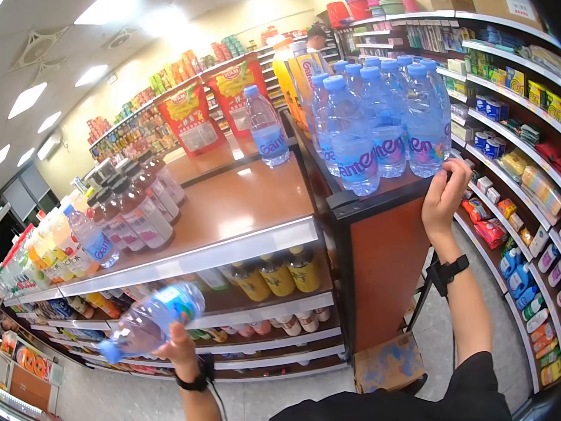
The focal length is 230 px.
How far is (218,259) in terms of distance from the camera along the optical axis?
1.313 feet

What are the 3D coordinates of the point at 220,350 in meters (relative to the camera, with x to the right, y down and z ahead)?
(-0.270, 0.659, 0.895)

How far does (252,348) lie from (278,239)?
80.6 centimetres

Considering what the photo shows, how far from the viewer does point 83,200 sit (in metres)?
0.490

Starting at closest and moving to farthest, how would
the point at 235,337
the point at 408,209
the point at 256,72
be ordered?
the point at 408,209 < the point at 256,72 < the point at 235,337

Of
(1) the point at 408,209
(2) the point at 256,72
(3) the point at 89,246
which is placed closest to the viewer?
(1) the point at 408,209

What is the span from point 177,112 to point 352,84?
0.594 meters

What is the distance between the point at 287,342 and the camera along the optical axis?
3.062ft

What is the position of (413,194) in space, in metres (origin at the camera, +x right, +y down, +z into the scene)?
(0.228, -0.028, 0.341)

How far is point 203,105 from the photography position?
679 mm

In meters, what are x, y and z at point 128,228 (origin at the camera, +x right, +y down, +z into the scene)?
(-0.327, 0.036, 0.412)

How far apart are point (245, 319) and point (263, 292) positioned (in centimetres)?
11.3

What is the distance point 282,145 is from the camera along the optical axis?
1.695 feet

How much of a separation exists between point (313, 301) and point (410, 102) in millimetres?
499

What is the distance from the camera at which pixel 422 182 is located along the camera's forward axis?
1.136 feet

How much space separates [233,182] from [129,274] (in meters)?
0.496

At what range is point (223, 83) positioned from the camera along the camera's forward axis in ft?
2.086

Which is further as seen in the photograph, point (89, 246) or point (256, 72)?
point (256, 72)

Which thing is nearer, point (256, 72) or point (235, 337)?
point (256, 72)

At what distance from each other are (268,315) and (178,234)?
20.22 inches

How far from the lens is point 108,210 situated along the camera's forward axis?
39.5cm

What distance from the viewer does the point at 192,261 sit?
402mm
